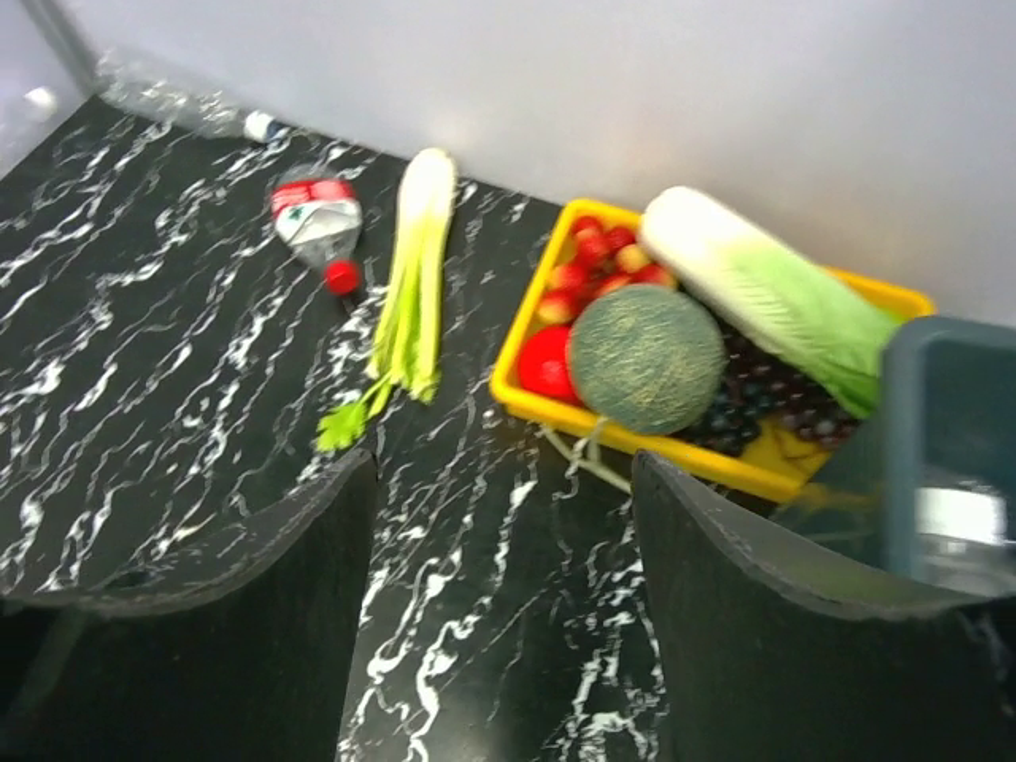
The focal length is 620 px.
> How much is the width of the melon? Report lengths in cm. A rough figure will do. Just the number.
12
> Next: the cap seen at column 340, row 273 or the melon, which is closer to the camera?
melon
